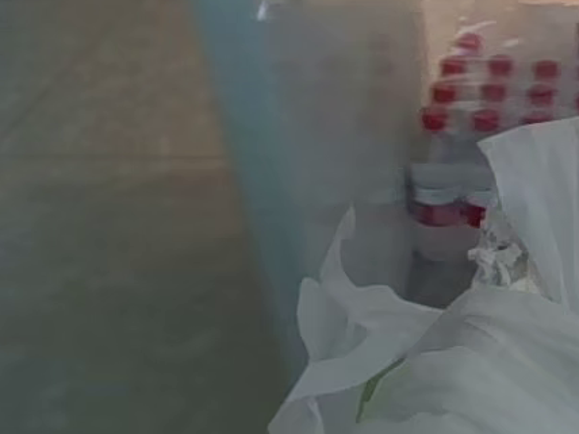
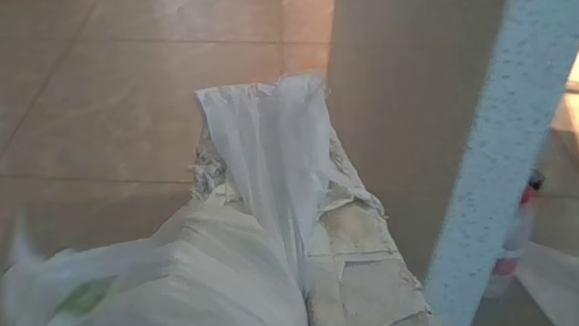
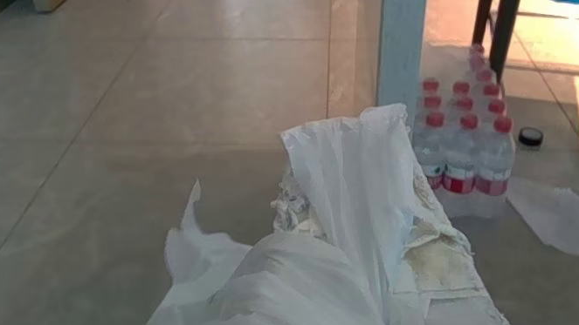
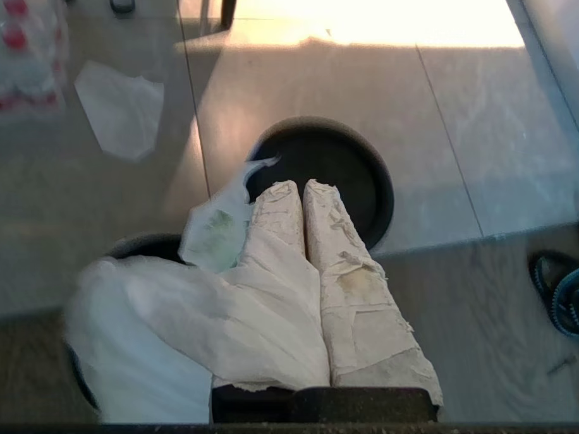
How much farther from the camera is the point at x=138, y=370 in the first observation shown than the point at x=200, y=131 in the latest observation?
22.7 cm
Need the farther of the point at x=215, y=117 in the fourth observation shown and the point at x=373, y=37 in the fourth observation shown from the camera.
The point at x=373, y=37 in the fourth observation shown
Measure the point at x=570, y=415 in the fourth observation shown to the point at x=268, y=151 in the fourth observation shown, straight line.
87.0 cm
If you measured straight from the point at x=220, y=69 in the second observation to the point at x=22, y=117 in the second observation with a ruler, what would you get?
53.1 cm
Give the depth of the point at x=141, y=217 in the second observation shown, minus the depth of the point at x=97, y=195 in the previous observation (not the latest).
-18.0 cm
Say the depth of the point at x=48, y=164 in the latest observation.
76.8 cm
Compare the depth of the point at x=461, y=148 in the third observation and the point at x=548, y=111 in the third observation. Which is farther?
The point at x=548, y=111 in the third observation
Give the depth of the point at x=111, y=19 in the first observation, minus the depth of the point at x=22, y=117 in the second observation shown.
68.1 cm
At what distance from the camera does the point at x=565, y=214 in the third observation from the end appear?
114.0 cm
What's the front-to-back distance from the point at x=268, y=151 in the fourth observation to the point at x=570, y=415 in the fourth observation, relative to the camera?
32.6 cm
